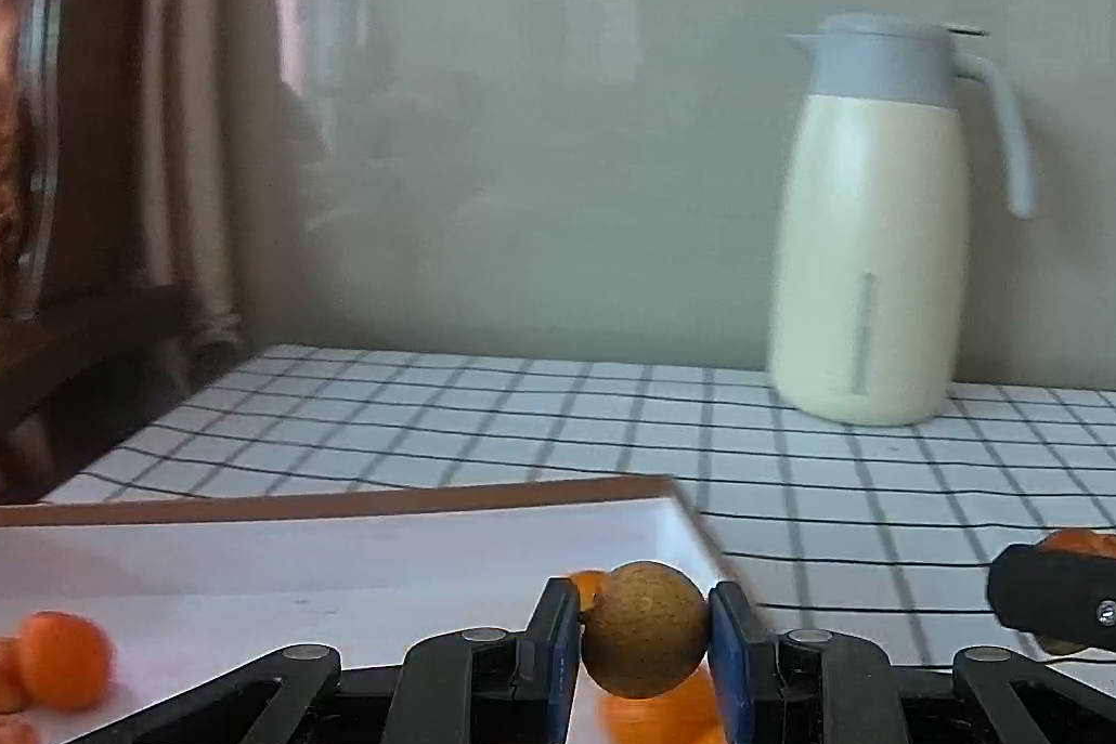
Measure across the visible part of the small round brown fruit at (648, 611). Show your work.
Actual size ≈ 2.4 cm
Edges: (636, 697), (656, 562)
Size in pixels = √((656 - 636)² + (697 - 562)²) = 136 px
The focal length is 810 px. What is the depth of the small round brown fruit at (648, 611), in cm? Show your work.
Depth = focal length × actual size / size in pixels = 810 × 2.4 / 136 = 14.3 cm
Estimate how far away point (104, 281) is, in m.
0.565
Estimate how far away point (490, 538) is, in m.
0.335
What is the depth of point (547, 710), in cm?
9.8
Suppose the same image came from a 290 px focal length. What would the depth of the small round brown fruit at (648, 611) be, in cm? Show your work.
Depth = focal length × actual size / size in pixels = 290 × 2.4 / 136 = 5.1 cm
